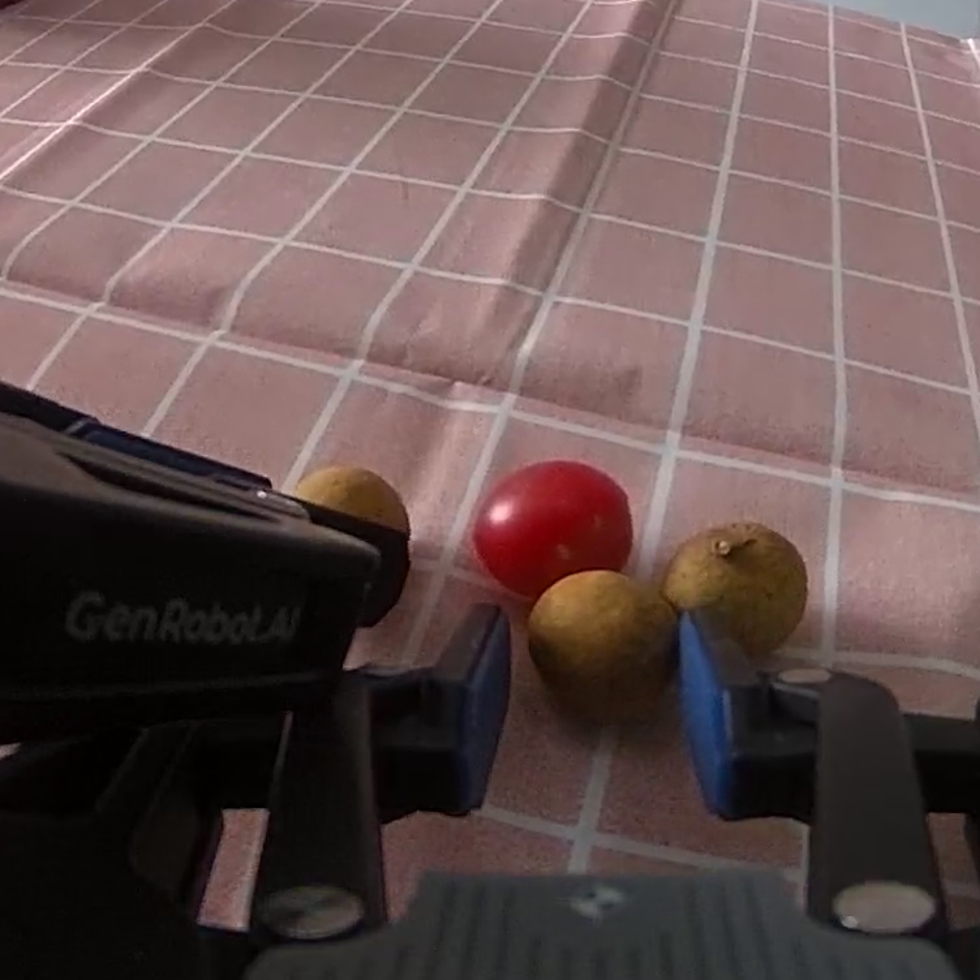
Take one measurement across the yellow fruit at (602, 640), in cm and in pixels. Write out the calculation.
Physical size ~ 2.6 cm
Edge pixels: (602, 571), (602, 722)
Size in pixels = 722 - 571 = 151 px
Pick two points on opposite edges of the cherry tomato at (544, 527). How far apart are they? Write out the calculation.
Physical size ~ 2.9 cm
Edge pixels: (476, 550), (626, 500)
Size in pixels = sqrt((626 - 476)**2 + (550 - 500)**2) = 158 px
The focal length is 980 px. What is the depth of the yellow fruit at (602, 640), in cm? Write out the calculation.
Depth = focal length * physical size / size in pixels = 980 * 2.6 / 151 = 16.9 cm
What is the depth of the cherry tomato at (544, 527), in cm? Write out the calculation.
Depth = focal length * physical size / size in pixels = 980 * 2.9 / 158 = 18.0 cm
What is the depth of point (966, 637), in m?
0.186
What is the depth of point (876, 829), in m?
0.068
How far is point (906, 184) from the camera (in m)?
0.331
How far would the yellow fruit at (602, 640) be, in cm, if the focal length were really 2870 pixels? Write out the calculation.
Depth = focal length * physical size / size in pixels = 2870 * 2.6 / 151 = 49.4 cm
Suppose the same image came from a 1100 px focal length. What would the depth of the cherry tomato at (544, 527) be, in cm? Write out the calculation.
Depth = focal length * physical size / size in pixels = 1100 * 2.9 / 158 = 20.2 cm
